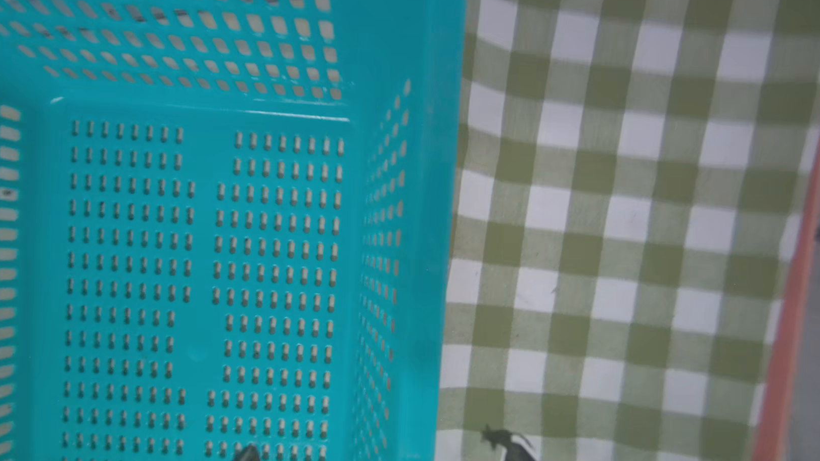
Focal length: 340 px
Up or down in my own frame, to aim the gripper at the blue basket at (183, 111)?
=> Up.
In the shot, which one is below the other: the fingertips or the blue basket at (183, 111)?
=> The fingertips.
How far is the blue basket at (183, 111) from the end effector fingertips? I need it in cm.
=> 21.0 cm.
